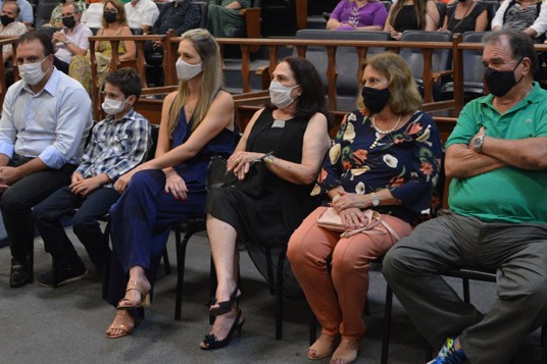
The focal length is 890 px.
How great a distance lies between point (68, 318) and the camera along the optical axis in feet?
12.6

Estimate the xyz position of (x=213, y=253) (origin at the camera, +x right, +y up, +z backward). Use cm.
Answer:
(-23, -28, -353)

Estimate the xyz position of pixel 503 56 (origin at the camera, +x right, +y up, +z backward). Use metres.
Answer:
(0.82, 0.45, -3.10)

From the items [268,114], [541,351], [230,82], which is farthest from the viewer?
[230,82]

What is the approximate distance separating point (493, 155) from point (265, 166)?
94 cm

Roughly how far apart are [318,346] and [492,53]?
124cm

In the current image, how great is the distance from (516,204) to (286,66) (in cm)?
110

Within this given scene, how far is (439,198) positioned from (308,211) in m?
0.57

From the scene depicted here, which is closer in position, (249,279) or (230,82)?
(249,279)

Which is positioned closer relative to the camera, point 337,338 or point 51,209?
point 337,338

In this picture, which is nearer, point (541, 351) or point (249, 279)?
point (541, 351)

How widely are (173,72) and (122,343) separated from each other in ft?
8.51

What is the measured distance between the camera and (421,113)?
3.36m

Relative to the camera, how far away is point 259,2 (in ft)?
28.1

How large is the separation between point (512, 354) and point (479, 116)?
879 millimetres

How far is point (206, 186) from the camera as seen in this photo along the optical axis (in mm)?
3895

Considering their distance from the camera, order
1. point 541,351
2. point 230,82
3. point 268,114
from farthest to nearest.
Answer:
point 230,82, point 268,114, point 541,351

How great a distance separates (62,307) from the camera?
3971 mm

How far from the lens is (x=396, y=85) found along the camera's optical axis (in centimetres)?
332

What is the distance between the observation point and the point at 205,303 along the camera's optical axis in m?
3.93

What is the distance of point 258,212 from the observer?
3.55m

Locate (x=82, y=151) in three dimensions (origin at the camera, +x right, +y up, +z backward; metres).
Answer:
(-0.93, 0.15, -4.43)

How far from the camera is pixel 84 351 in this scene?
349 cm
